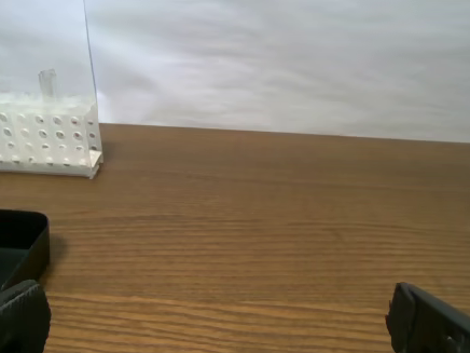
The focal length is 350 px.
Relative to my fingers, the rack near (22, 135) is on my left.
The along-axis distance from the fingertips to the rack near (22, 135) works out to 35.3 centimetres.
